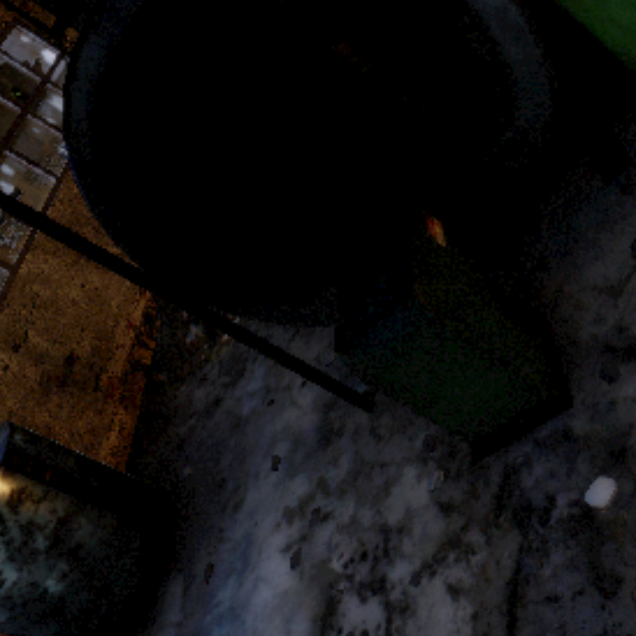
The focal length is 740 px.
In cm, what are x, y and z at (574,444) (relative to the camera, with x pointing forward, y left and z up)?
(485, -157, -74)

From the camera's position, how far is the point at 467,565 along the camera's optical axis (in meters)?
5.11

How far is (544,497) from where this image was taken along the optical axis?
4860 mm

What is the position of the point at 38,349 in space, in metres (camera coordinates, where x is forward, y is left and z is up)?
(11.17, 4.27, -0.42)

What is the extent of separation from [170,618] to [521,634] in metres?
4.47

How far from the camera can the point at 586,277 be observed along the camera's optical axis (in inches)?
212

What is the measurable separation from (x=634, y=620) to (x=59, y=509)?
5.82 meters

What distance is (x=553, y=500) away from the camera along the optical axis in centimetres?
479

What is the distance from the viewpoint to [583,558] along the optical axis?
4.46 m

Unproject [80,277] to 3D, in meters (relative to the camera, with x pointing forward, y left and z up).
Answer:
(12.50, 4.10, 0.75)

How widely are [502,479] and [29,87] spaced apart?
25672 mm

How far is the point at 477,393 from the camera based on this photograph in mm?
5013

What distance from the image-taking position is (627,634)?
4.08 meters

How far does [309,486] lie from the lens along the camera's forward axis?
700 cm

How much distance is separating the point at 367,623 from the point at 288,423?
2.56 m

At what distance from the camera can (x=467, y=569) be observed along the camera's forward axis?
5096 mm
